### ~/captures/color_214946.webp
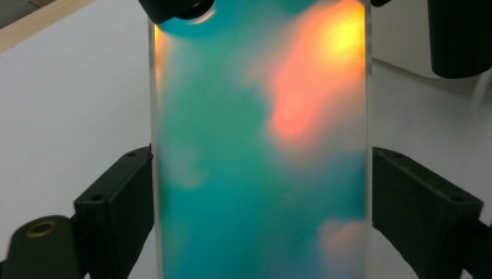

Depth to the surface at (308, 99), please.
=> 3.6 in
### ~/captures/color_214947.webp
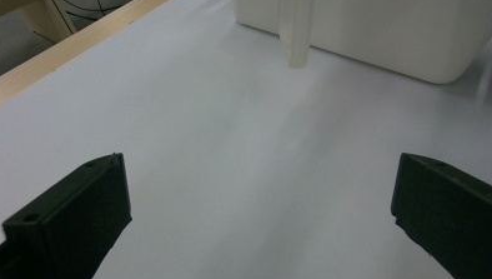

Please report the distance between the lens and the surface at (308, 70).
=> 11.9 in
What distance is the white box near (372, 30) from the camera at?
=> 10.5 in
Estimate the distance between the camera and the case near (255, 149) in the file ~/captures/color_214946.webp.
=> 3.5 in
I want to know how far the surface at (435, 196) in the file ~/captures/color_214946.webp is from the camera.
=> 2.7 in
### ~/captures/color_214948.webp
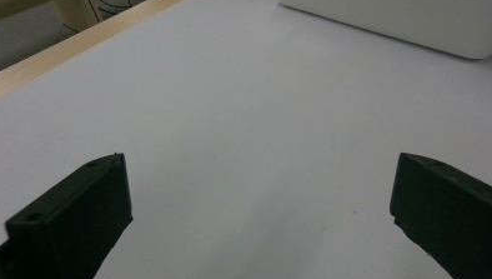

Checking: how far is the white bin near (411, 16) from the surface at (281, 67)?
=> 5.9 in
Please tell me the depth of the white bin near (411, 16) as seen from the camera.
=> 11.7 in
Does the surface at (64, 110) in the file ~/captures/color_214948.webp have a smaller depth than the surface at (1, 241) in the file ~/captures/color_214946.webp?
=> No
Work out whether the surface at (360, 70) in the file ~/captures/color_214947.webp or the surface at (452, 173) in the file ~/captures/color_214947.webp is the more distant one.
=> The surface at (360, 70) in the file ~/captures/color_214947.webp
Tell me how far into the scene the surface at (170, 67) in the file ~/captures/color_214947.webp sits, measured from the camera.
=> 12.6 in
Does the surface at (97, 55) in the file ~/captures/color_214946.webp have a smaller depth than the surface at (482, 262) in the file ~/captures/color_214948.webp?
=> No
